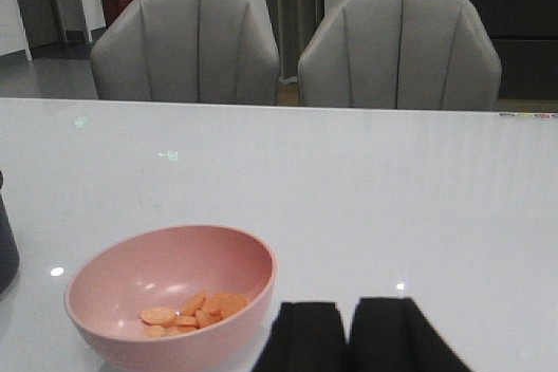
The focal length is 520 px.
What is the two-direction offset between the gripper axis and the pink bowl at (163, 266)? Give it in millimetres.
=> It's 138 millimetres left and 122 millimetres down.
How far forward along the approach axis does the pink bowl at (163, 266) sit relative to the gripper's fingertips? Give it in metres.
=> Approximately 0.261 metres.
